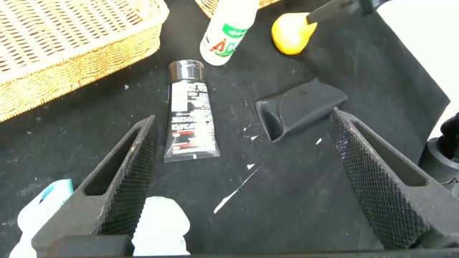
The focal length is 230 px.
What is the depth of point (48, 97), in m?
0.261
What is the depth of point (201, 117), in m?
0.304
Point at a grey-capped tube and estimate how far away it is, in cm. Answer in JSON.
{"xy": [190, 111], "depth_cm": 29.7}
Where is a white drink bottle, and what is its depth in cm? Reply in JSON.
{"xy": [228, 32], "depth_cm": 30.8}
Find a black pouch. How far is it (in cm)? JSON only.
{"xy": [301, 107], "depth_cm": 37.5}
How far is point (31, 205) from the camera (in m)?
0.194
